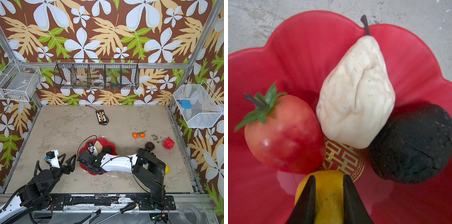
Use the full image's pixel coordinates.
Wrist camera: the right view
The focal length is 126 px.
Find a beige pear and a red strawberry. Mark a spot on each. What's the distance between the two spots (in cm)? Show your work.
Beige pear: pixel (356, 97), depth ≈ 9.0 cm
Red strawberry: pixel (284, 134), depth ≈ 9.1 cm
Gap across the image ≈ 5.7 cm
Depth gap = 9.1 − 9.0 = 0.1 cm
Distance = √(gap across the image² + depth gap²) = √(5.7² + 0.1²) = 5.7 cm
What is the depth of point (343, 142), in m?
0.10
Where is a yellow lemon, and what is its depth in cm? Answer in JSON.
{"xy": [329, 199], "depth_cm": 8.0}
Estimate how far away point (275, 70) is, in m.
0.12
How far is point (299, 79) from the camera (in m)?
0.13
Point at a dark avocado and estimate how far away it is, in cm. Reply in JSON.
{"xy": [414, 143], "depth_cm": 9.7}
